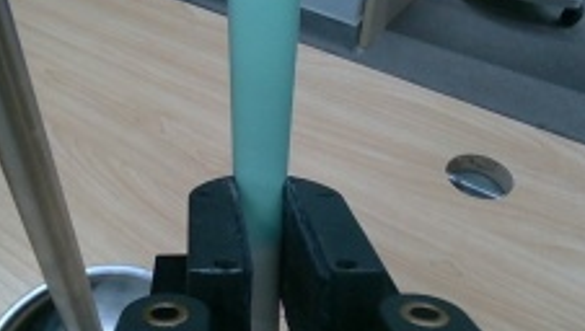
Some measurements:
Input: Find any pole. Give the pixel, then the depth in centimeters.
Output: <1, 96>, 16.9 centimetres
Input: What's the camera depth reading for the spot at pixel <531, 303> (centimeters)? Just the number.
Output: 37.7
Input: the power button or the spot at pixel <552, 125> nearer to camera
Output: Not in the image
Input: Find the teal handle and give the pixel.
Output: <265, 34>
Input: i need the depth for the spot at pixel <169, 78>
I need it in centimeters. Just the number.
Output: 52.6
